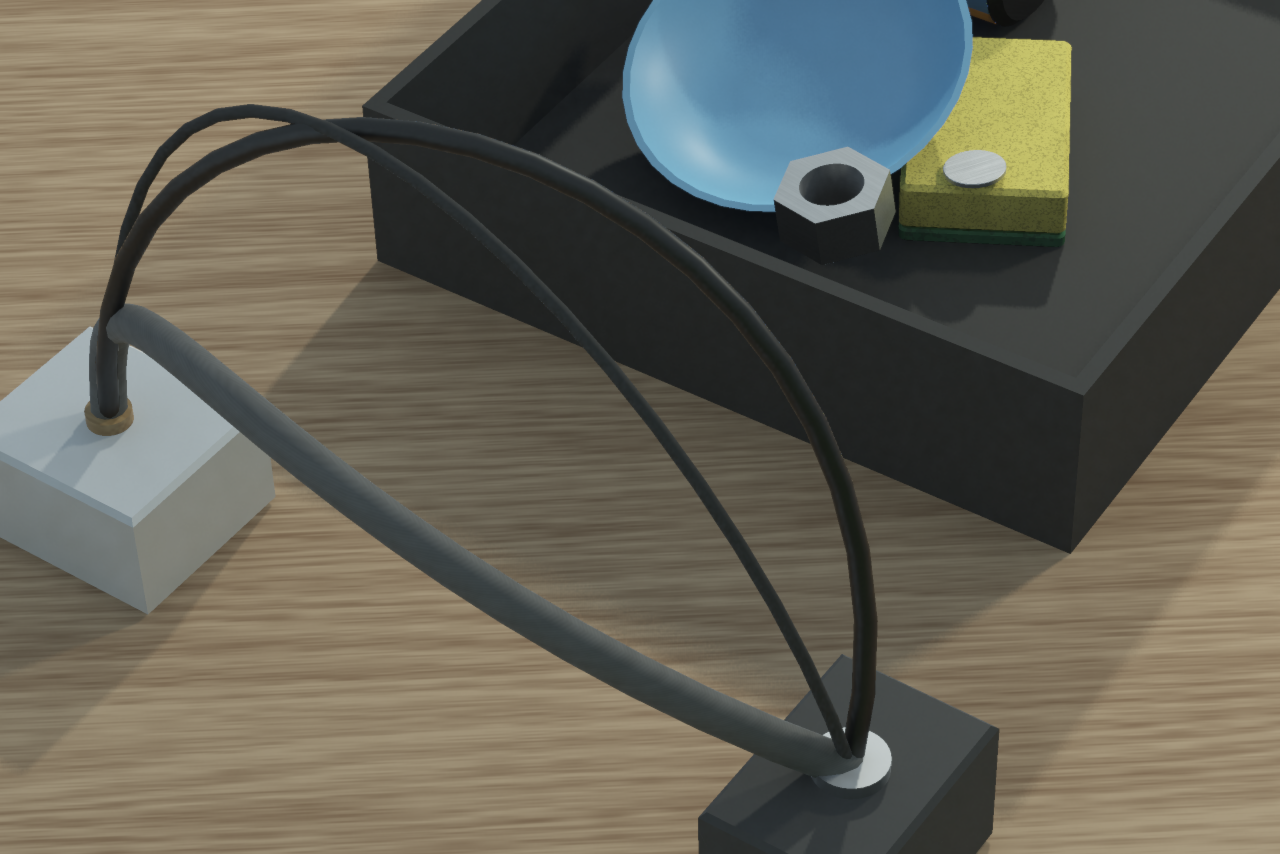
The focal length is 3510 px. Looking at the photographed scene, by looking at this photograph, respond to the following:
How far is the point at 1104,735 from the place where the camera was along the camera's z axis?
116.1 cm

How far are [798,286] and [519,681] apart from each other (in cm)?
16.9

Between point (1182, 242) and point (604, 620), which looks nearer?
point (604, 620)

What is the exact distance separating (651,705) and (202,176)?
0.213 m

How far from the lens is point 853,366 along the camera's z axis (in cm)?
122.9

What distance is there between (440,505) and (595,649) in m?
0.213

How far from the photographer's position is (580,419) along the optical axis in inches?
50.38

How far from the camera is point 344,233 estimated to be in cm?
136.0

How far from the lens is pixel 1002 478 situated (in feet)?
4.001

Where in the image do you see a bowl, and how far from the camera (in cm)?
(788, 86), 137.9 cm

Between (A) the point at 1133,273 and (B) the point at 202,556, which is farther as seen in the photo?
(A) the point at 1133,273

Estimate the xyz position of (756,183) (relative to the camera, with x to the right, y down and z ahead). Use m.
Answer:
(0.045, -0.094, 1.356)

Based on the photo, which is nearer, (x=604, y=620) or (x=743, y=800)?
(x=743, y=800)

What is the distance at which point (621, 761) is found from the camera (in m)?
1.158

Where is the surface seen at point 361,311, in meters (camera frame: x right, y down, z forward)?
(-0.105, -0.044, 1.326)

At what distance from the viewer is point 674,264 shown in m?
1.022

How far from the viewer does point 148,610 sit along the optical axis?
120.9cm

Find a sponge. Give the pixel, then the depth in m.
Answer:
(1011,126), 1.350 m

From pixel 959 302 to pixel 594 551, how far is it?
0.185m
